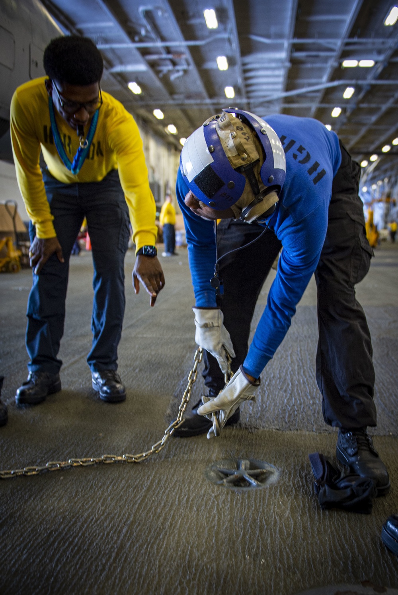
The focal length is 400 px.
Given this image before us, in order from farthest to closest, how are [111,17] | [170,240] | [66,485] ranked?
[170,240]
[111,17]
[66,485]

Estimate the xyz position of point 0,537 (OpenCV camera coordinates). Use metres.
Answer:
(-0.61, 0.74, 1.22)

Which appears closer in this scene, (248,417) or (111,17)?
(248,417)

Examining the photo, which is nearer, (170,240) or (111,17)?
(111,17)

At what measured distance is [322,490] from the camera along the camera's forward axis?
4.50 ft

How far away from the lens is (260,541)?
120cm

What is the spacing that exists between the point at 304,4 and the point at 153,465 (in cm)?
1205

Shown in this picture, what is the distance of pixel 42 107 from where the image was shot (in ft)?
6.68

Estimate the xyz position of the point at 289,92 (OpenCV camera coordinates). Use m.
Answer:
(3.54, -8.03, 15.55)

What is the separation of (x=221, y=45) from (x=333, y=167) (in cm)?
1306

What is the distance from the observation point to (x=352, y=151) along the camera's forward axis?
893 inches

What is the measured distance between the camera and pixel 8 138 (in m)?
2.98

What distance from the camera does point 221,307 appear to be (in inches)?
72.8

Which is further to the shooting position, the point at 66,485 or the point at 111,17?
the point at 111,17

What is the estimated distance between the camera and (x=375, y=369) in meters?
2.72

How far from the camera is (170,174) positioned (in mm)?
24094

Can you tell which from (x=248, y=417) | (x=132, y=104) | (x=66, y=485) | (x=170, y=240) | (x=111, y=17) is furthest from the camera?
(x=132, y=104)

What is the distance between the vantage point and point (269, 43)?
1210 centimetres

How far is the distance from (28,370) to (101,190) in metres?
1.21

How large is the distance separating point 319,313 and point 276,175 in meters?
0.70

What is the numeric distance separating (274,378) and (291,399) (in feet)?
1.11

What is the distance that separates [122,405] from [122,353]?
97cm

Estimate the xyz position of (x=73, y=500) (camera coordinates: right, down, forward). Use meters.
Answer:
(-0.44, 0.71, 1.40)
